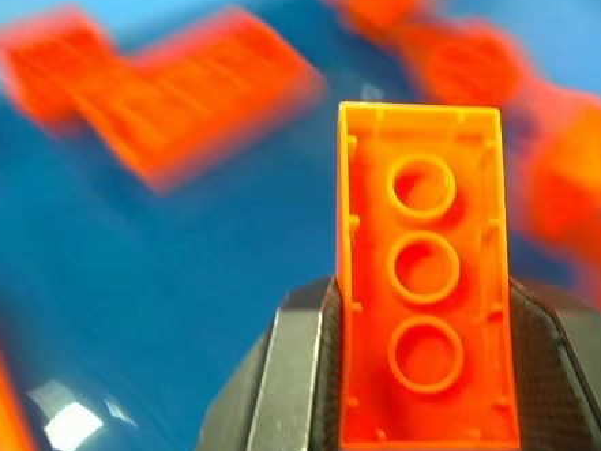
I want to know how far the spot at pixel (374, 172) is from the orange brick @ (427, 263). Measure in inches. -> 0.8 in
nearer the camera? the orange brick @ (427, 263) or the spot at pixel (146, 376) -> the orange brick @ (427, 263)
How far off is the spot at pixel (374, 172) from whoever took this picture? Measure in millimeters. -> 103 mm
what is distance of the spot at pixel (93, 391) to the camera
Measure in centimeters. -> 13.4 cm
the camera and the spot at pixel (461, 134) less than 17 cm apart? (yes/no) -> yes
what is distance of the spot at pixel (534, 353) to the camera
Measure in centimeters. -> 7.4 cm
